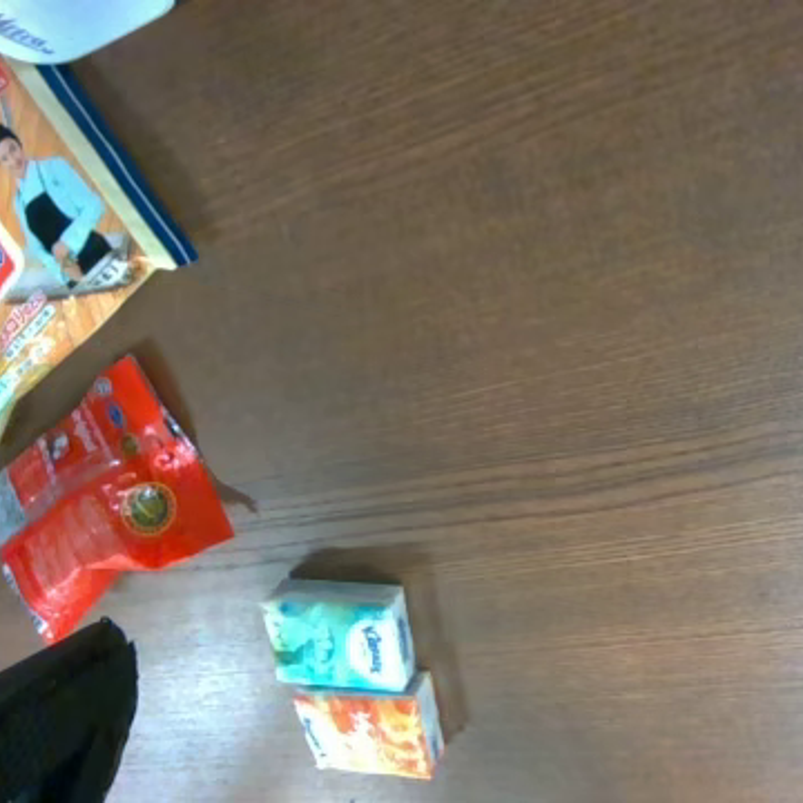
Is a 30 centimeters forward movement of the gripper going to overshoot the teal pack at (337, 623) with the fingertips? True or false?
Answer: True
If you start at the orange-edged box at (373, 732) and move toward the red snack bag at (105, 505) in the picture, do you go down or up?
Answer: up
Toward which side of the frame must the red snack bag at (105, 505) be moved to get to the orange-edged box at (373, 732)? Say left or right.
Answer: right
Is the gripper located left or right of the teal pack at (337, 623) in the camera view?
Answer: right
